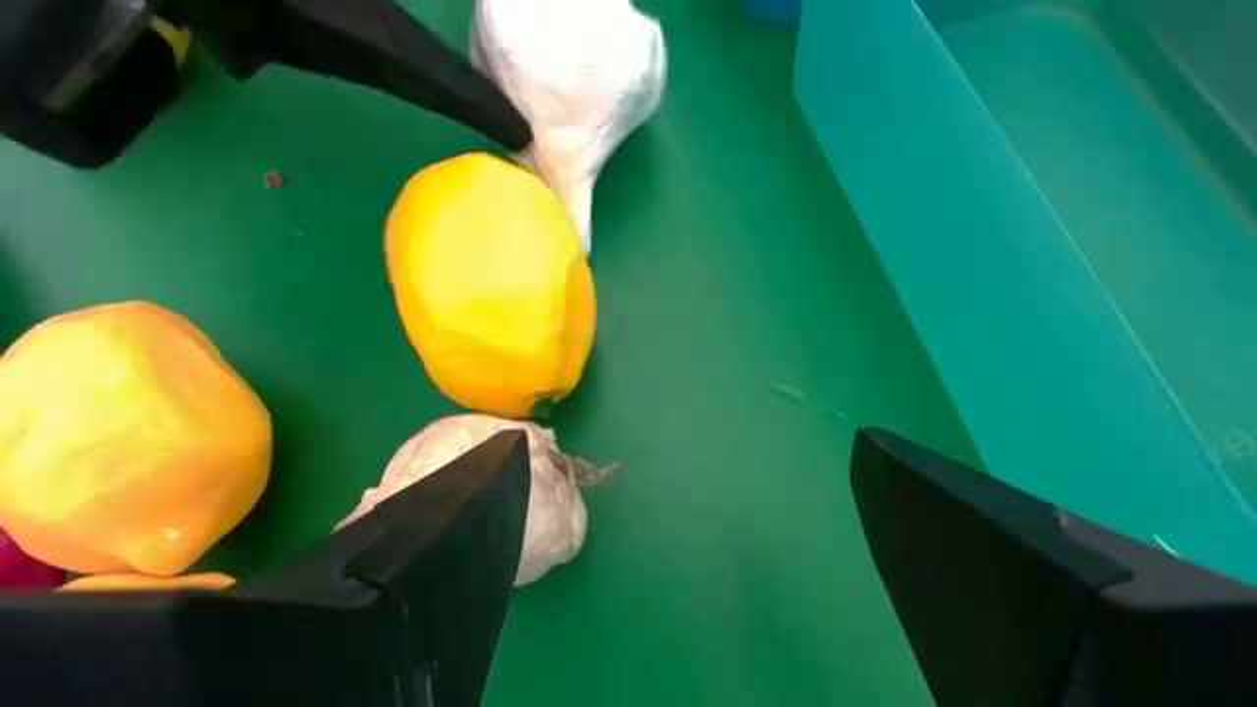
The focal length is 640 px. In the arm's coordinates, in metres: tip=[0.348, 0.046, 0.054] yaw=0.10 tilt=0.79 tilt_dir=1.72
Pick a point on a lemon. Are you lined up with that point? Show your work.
Lemon: at (491, 285)
Where the gripper would land if lowered straight down: (678, 528)
Error right in the picture ≈ -0.042 m
Error up in the picture ≈ 0.047 m
Picture right, in the arm's axes = (cos(yaw), sin(yaw)) = (cos(0.10), sin(0.10)) = (0.995, 0.100)
Picture up, in the arm's axes = (-sin(yaw), cos(yaw)) = (-0.100, 0.995)
Move = error right · picture right + error up · picture up = -0.042 · (0.995, 0.100) + 0.047 · (-0.100, 0.995) = (-0.046, 0.043) m
Target = tip + move = (0.348, 0.046) + (-0.046, 0.043) = (0.302, 0.089) m
Distance to move = √((-0.046)² + 0.043²) = 0.063 m
Lined up (within 0.02 m)? 0.063 ≥ 0.02, so no
